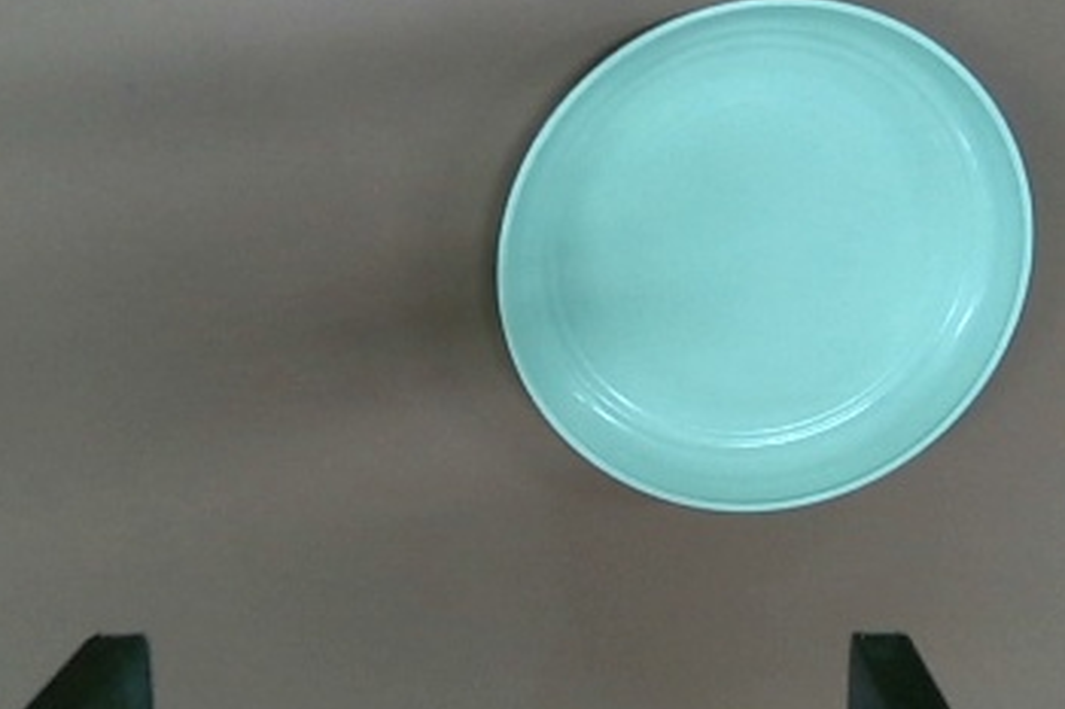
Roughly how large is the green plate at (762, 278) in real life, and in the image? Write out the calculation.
Actual size ≈ 19.5 cm
Edge pixels: (500, 254), (1030, 254)
Size in the image = 1030 - 500 = 530 px
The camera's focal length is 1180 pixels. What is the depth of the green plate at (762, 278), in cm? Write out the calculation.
Depth = focal length × actual size / size in the image = 1180 × 19.5 / 530 = 43.4 cm
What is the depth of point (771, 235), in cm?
44.6
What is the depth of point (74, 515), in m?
0.455
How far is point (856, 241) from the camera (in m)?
0.449
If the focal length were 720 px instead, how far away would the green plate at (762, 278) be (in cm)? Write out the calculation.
Depth = focal length × actual size / size in the image = 720 × 19.5 / 530 = 26.5 cm
